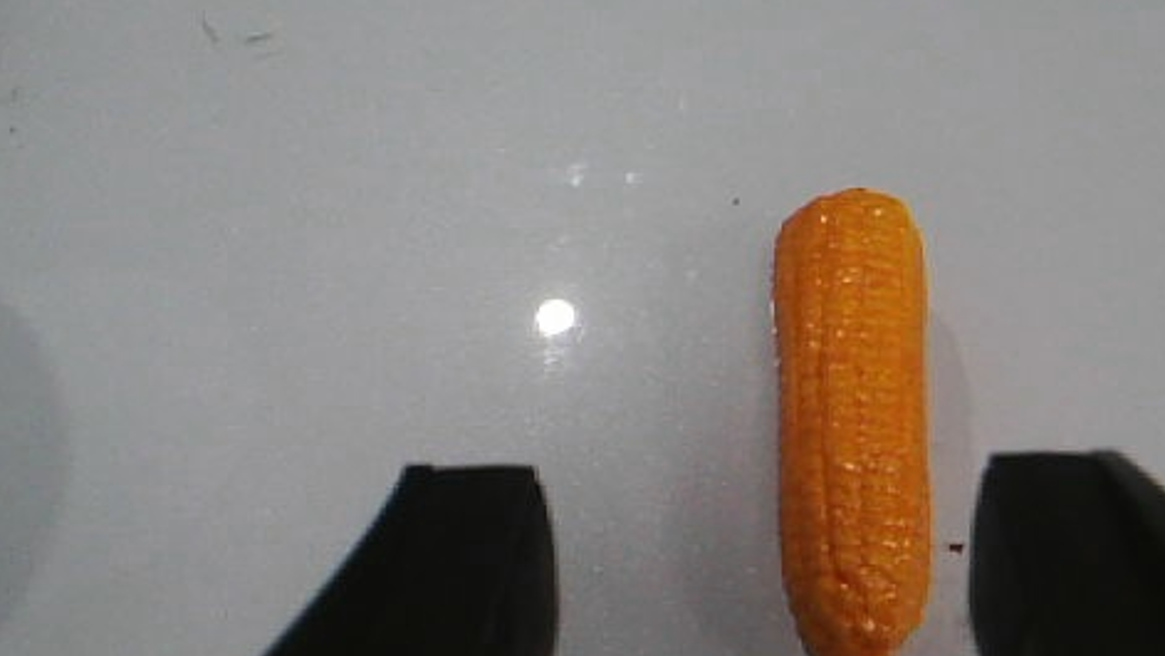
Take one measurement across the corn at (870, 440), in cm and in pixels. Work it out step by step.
True size ≈ 3.7 cm
Edge pixels: (780, 442), (926, 439)
Apparent size = √((926 − 780)² + (442 − 439)²) = 146 px
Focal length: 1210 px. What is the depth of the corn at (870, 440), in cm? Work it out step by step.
Depth = focal length × true size ÷ apparent size = 1210 × 3.7 ÷ 146 = 30.7 cm
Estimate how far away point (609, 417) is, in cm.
36.2
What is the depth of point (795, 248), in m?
0.342
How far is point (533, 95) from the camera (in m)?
0.436
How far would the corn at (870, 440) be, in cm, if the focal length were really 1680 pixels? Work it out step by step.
Depth = focal length × true size ÷ apparent size = 1680 × 3.7 ÷ 146 = 42.6 cm
